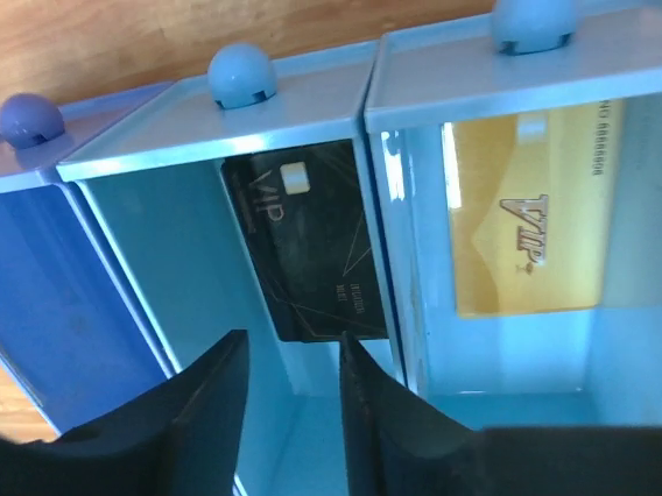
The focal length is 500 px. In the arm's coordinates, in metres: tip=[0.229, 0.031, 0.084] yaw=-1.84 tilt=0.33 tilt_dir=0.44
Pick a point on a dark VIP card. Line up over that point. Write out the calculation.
Dark VIP card: at (291, 185)
Spot straight below the gripper: (325, 248)
Offset right in the picture ≈ -0.012 m
Offset up in the picture ≈ 0.026 m
Picture right, in the arm's axes = (cos(yaw), sin(yaw)) = (cos(-1.84), sin(-1.84)) = (-0.266, -0.964)
Picture up, in the arm's axes = (-sin(yaw), cos(yaw)) = (0.964, -0.266)
Move = offset right * picture right + offset up * picture up = -0.012 * (-0.266, -0.964) + 0.026 * (0.964, -0.266) = (0.028, 0.005) m
New position = tip + move = (0.229, 0.031) + (0.028, 0.005) = (0.257, 0.036) m
Length of the move = sqrt(0.028^2 + 0.005^2) = 0.028 m
Lined up before the move (within 0.02 m)? 0.028 >= 0.02, so no
